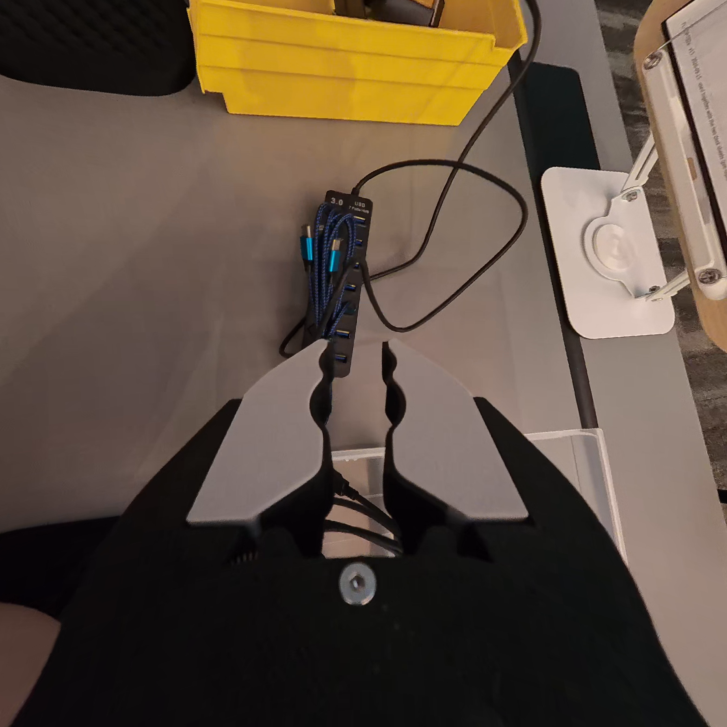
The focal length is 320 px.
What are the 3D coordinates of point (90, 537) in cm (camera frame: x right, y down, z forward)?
(-19.8, 12.6, 23.0)

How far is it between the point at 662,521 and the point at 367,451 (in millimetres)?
397

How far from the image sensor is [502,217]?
38.2 cm

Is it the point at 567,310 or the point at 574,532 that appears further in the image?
the point at 567,310

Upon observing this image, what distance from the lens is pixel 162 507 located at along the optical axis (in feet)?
0.215

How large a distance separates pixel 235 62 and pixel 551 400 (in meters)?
0.446

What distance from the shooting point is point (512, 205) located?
38.7 centimetres

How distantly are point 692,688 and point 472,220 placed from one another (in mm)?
557

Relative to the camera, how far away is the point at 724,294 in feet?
0.796

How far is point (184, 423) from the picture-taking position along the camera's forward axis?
0.889 feet

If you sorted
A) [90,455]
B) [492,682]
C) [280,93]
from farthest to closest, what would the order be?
1. [280,93]
2. [90,455]
3. [492,682]

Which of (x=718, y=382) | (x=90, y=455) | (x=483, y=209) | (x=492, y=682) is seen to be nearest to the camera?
(x=492, y=682)

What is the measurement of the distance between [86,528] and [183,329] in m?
0.166

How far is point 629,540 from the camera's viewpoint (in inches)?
13.79

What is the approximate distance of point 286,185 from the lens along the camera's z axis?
1.069 ft

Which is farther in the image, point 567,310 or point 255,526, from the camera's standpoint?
point 567,310

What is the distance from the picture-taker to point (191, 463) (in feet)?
0.247

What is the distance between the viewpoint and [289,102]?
1.034 feet

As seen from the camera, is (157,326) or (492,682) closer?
(492,682)

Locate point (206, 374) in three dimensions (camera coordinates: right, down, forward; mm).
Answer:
(-140, 10, 281)

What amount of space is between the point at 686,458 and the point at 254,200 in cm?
57.6

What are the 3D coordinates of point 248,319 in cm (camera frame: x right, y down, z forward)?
(-10.8, -4.1, 29.7)

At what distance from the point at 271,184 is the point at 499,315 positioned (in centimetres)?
28.2
